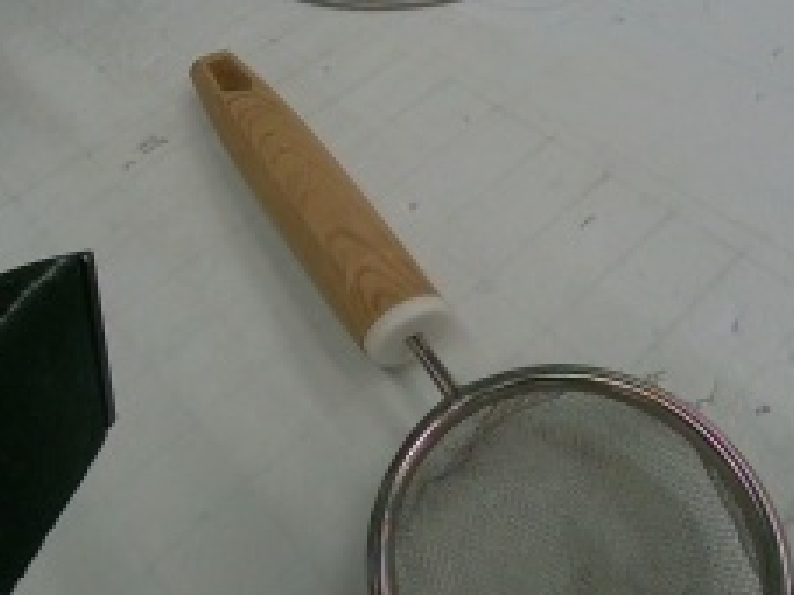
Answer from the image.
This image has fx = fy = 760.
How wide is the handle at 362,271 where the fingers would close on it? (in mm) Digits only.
20
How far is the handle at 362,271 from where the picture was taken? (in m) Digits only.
0.164
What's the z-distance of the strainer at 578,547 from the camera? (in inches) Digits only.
5.7
